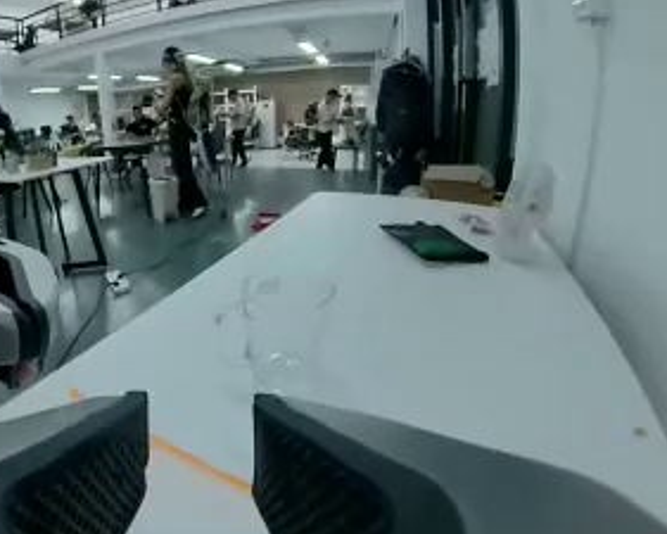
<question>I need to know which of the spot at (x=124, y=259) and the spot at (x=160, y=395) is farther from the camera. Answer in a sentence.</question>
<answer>Ranking the spot at (x=124, y=259) and the spot at (x=160, y=395) by depth, the farther comes out as the spot at (x=124, y=259).</answer>
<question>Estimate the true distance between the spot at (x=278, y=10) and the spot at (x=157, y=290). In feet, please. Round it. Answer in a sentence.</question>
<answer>Measured in 3D, the distance from the spot at (x=278, y=10) to the spot at (x=157, y=290) is 14 ft.</answer>
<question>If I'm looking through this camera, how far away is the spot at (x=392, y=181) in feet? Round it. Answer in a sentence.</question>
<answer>The distance between the lens and the spot at (x=392, y=181) is 12 ft.</answer>
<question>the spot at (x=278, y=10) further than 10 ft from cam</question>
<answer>yes</answer>
